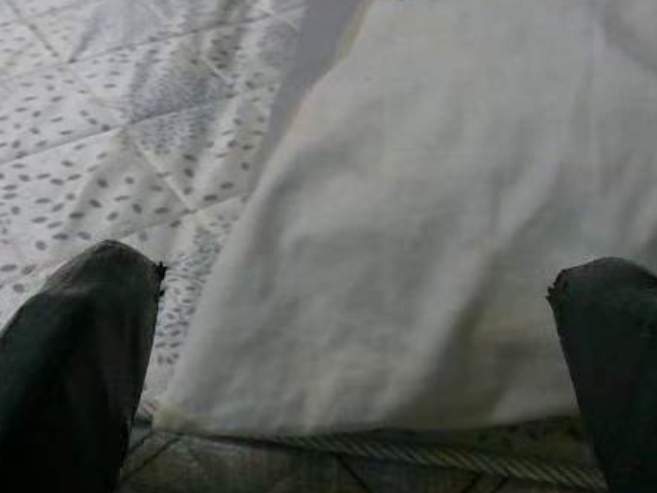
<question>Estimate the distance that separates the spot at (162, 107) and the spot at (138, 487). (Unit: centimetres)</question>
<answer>It comes to 27.5 cm.</answer>
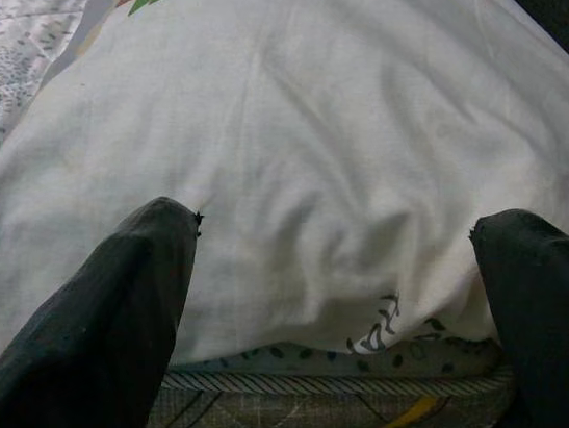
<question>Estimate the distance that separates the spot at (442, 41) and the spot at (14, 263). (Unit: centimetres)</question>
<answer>It comes to 21.9 cm.</answer>
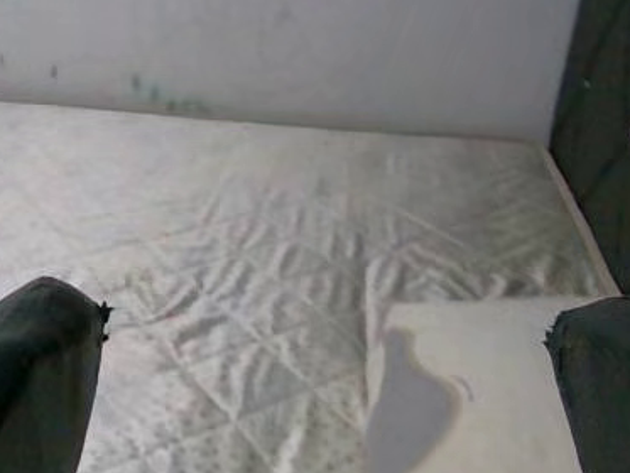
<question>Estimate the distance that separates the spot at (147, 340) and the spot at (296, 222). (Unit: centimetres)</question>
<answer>It comes to 35.0 cm.</answer>
